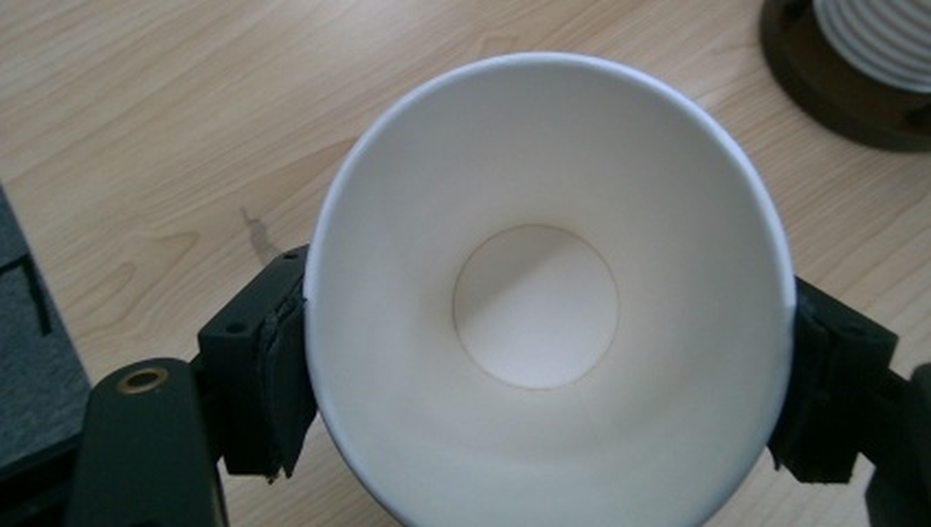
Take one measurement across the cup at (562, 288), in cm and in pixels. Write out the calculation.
Physical size ≈ 7.7 cm
Edges: (306, 288), (791, 288)
Size in pixels = 791 − 306 = 485 px
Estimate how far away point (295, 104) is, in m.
0.20
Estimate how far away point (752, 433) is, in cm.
7.2
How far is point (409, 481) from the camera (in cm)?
7.7
